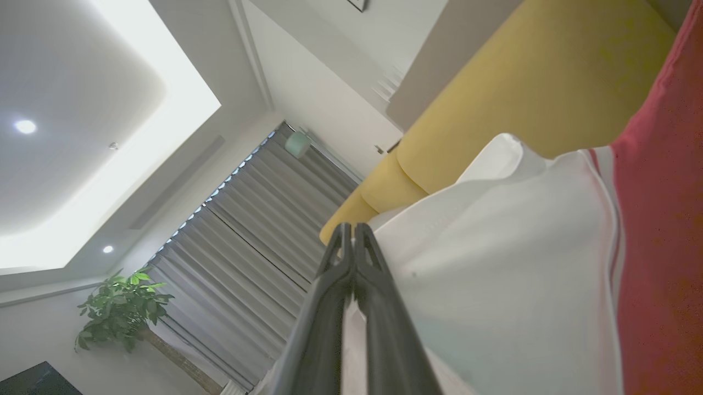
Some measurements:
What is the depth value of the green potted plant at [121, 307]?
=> 7.6 ft.
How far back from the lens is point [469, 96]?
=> 2.8 ft.
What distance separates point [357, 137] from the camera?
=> 8.0 ft.
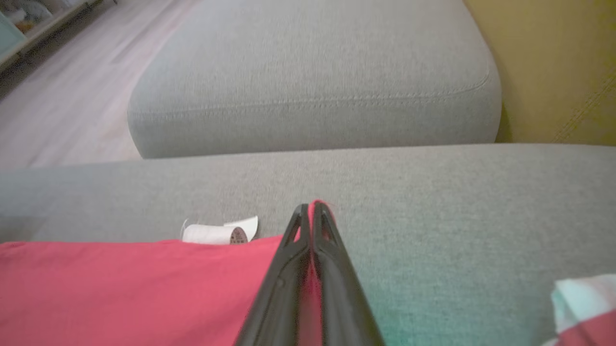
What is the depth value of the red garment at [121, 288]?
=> 0.5 ft.
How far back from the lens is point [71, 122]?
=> 3.3 ft.
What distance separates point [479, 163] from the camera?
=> 0.6 ft.
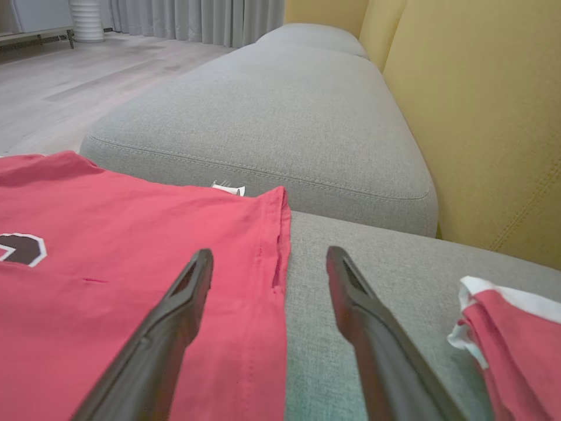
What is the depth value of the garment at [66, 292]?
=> 0.4 ft.
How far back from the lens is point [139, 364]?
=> 0.2 ft.
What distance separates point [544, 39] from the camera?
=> 1.1 ft.
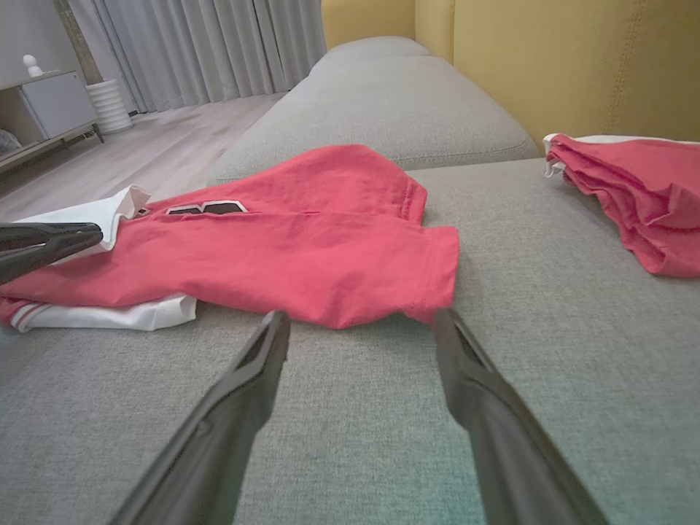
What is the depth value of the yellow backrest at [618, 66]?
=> 1.5 ft.
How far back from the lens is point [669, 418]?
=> 0.4 ft.
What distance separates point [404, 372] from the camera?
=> 0.5 ft.
